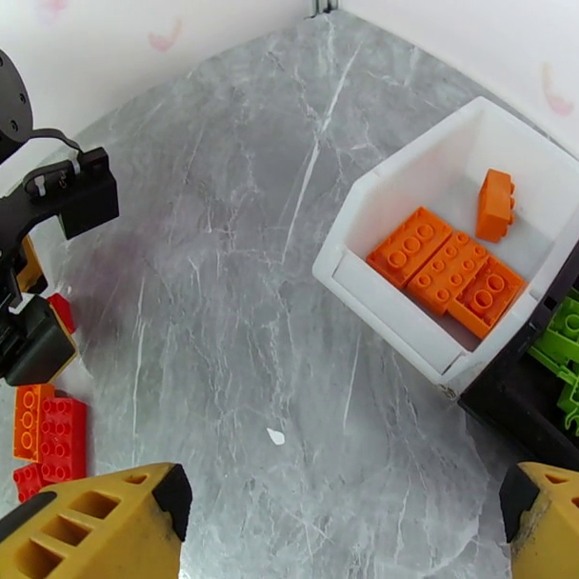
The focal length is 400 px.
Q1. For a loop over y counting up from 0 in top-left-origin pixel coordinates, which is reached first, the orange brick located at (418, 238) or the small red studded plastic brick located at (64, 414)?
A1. the orange brick

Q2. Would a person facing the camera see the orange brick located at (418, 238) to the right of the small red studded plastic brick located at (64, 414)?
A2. no

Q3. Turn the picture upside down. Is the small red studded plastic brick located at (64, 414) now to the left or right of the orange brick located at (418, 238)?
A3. right

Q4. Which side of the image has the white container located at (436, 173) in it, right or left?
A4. right

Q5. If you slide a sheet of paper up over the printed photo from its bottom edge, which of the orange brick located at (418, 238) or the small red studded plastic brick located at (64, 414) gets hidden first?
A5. the small red studded plastic brick

